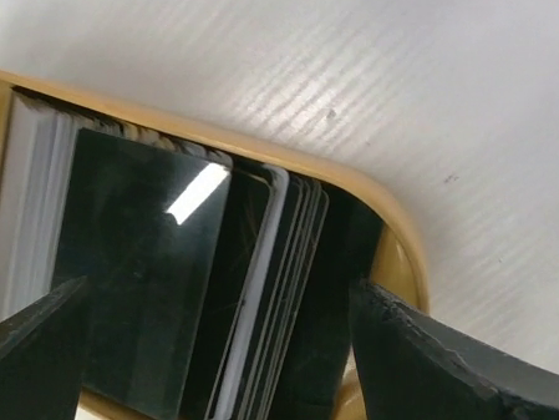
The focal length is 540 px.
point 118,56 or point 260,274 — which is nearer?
point 260,274

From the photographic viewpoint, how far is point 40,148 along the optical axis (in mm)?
166

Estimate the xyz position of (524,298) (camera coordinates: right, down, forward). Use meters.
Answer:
(0.074, 0.027, 0.171)

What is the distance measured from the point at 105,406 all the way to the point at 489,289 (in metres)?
0.13

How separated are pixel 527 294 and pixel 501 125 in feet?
0.17

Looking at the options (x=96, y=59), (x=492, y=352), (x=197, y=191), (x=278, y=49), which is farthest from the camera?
(x=96, y=59)

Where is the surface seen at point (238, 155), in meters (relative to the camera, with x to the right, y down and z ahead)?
(-0.013, -0.016, 0.161)

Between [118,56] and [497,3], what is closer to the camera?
[497,3]

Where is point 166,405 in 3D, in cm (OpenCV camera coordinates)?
(-3.6, 6.2, 16.7)

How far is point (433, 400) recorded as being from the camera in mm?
92

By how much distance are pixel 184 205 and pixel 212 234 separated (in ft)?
0.04

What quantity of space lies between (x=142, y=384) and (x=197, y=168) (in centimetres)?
7.2

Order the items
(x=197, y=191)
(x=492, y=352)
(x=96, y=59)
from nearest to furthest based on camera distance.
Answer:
(x=492, y=352) < (x=197, y=191) < (x=96, y=59)

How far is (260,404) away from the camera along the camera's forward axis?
17.1 cm

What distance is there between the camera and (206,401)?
170 millimetres

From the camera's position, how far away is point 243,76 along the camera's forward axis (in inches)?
7.46

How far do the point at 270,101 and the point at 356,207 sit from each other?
0.05m

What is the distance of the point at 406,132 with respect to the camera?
0.577ft

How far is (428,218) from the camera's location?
177 mm

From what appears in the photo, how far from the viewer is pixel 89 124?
165mm

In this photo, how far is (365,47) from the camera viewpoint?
0.580 feet

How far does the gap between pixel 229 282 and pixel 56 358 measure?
6.1 cm

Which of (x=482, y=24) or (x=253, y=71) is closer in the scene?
(x=482, y=24)
